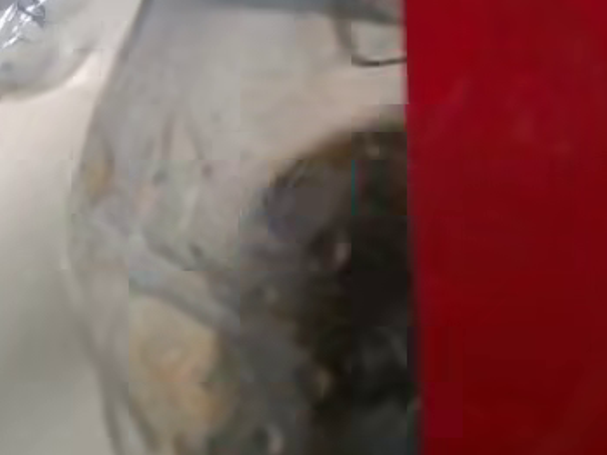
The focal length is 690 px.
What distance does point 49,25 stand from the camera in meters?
0.487

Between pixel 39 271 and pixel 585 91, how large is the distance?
294 millimetres

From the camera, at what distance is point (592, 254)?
0.067 meters

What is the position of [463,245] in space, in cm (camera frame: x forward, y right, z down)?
(6.8, 1.6, 0.2)

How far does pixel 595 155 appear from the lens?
0.067m

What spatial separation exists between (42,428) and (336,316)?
21.3cm

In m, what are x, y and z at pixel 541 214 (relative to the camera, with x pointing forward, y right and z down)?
(0.067, 0.024, -0.001)

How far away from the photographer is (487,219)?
0.222ft

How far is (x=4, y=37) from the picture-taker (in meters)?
0.478

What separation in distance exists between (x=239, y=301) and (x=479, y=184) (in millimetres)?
36

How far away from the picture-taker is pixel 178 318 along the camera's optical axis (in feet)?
0.326

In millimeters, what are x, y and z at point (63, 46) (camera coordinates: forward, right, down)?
(475, -161, -123)

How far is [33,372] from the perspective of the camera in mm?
275

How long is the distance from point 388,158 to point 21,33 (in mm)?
468

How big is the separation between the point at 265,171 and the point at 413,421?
4.1 centimetres

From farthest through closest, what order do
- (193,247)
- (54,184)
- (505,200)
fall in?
(54,184) > (193,247) > (505,200)

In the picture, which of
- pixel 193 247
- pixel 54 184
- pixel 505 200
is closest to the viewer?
pixel 505 200

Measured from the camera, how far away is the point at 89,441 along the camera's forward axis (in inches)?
9.93

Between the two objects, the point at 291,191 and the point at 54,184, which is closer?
the point at 291,191

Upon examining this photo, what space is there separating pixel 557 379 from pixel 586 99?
0.095ft

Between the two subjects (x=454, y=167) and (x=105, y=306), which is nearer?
(x=454, y=167)

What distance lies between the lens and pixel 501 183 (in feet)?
0.221
